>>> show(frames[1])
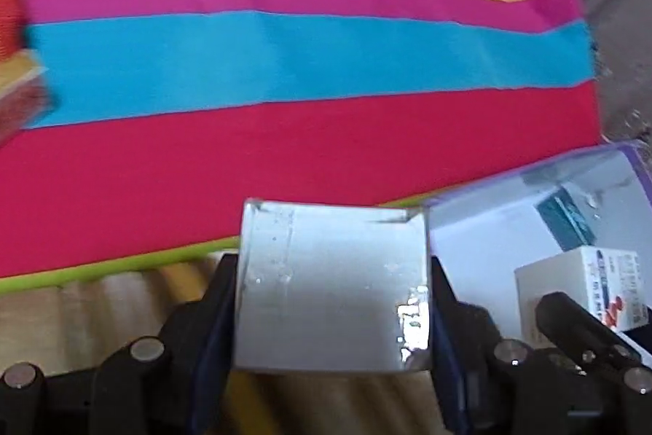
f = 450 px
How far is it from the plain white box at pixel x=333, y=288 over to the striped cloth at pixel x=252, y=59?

6.7 inches

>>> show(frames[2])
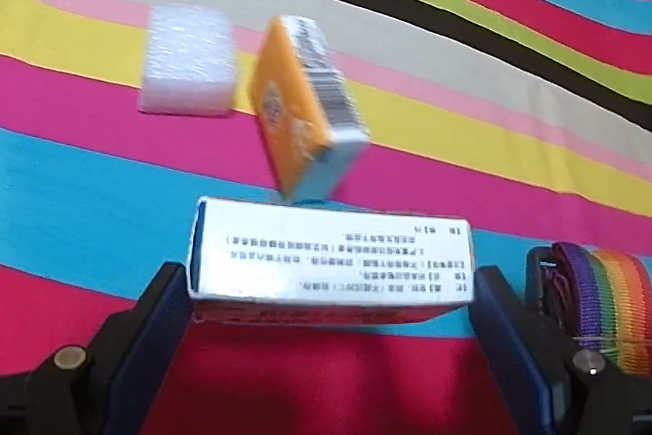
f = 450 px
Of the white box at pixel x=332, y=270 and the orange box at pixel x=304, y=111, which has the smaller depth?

the white box

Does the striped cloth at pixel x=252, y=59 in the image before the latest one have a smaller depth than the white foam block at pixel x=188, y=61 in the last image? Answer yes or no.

no

